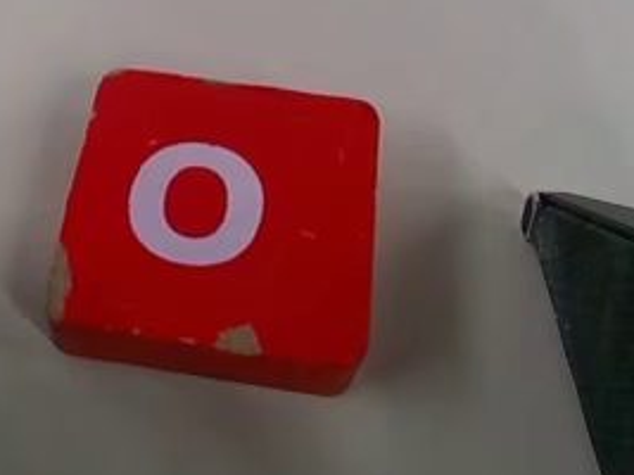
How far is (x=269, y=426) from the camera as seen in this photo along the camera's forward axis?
0.326ft

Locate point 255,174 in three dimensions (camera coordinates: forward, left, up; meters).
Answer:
(0.096, 0.006, 0.006)

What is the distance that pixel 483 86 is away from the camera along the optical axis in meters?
0.119

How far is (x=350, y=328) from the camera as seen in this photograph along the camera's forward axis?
3.59 inches

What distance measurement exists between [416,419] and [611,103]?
0.047 metres

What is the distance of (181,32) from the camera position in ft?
0.379

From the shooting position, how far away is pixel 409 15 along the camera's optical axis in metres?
0.122

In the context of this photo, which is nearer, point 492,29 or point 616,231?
point 616,231

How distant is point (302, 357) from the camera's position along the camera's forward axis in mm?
89

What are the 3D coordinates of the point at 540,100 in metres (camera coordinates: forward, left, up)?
(0.119, -0.027, 0.017)

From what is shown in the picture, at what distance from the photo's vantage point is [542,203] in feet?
0.344

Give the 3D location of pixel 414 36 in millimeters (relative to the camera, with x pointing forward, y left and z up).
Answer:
(120, -12, 25)

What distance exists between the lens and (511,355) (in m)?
0.106

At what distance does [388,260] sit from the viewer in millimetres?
109

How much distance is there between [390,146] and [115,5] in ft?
0.127

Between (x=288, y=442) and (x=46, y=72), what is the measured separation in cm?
5.2

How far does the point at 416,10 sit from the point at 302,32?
15 mm

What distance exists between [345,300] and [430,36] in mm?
44

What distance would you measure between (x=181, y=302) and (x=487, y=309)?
0.037 meters
